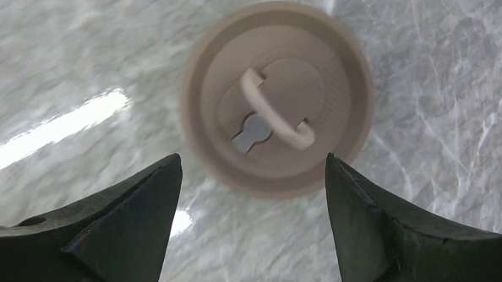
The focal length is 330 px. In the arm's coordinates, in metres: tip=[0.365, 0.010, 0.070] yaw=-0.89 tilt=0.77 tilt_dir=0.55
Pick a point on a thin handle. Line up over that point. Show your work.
Thin handle: pixel (301, 138)
Where the gripper would land: (245, 146)
Offset right in the image ≈ 0.028 m
Offset up in the image ≈ 0.008 m
Image right, in the arm's axes = (cos(yaw), sin(yaw)) = (cos(-0.89), sin(-0.89)) = (0.629, -0.777)
Image up, in the arm's axes = (-sin(yaw), cos(yaw)) = (0.777, 0.629)
Move = offset right × image right + offset up × image up = 0.028 × (0.629, -0.777) + 0.008 × (0.777, 0.629) = (0.024, -0.017) m
Goal = tip + move = (0.365, 0.010) + (0.024, -0.017) = (0.389, -0.007) m
Length of the move = √(0.024² + (-0.017)²) = 0.029 m
Already lined up (within 0.02 m)? 0.029 ≥ 0.02, so no
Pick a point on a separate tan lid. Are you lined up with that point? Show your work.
Separate tan lid: pixel (278, 87)
Where the gripper would land: (245, 146)
Offset right in the image ≈ 0.019 m
Offset up in the image ≈ 0.035 m
Image right, in the arm's axes = (cos(yaw), sin(yaw)) = (cos(-0.89), sin(-0.89)) = (0.629, -0.777)
Image up, in the arm's axes = (-sin(yaw), cos(yaw)) = (0.777, 0.629)
Move = offset right × image right + offset up × image up = 0.019 × (0.629, -0.777) + 0.035 × (0.777, 0.629) = (0.039, 0.007) m
Goal = tip + move = (0.365, 0.010) + (0.039, 0.007) = (0.404, 0.017) m
Length of the move = √(0.039² + 0.007²) = 0.040 m
Lined up (within 0.02 m)? 0.040 ≥ 0.02, so no
